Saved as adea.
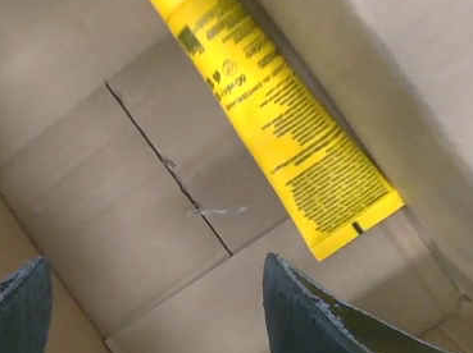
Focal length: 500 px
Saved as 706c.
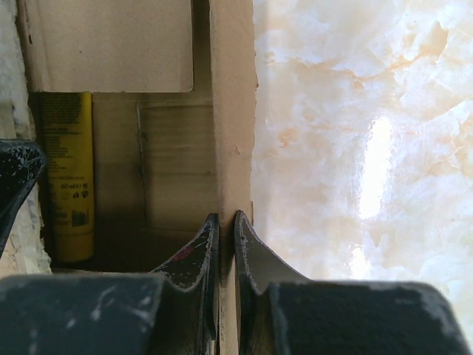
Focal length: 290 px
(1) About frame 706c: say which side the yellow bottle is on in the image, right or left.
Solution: Left
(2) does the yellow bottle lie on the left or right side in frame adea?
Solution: Right
